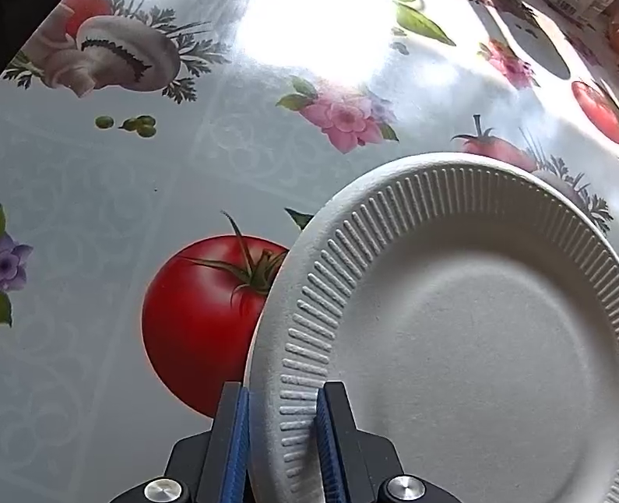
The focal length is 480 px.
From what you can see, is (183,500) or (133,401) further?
(133,401)

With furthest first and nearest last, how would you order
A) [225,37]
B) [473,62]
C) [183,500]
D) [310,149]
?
[473,62], [225,37], [310,149], [183,500]

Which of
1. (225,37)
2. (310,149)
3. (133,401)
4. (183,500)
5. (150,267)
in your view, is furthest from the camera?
(225,37)

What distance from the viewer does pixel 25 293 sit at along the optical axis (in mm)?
135

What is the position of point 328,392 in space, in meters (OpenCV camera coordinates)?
(0.005, 0.034, 0.114)

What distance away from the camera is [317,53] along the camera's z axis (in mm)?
238

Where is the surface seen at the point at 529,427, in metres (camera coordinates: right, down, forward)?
(0.080, 0.062, 0.150)

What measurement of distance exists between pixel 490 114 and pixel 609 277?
0.426 feet

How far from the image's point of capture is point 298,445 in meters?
0.116

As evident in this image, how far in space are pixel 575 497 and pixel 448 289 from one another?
96mm

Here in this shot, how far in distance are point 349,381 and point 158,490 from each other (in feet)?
0.240

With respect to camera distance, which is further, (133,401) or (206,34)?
(206,34)

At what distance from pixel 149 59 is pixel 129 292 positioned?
0.383 feet

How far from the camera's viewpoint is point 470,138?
24.4cm

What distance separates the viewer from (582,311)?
0.175 metres

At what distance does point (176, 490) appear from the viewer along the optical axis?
0.075m

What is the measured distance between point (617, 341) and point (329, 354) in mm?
130

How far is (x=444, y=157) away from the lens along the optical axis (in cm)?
16.1

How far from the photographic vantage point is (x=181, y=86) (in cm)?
19.8

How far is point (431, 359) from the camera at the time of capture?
150 mm

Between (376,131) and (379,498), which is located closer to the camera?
(379,498)

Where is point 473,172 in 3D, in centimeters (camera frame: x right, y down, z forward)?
(6.0, -2.9, 16.5)

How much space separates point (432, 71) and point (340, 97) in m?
0.078
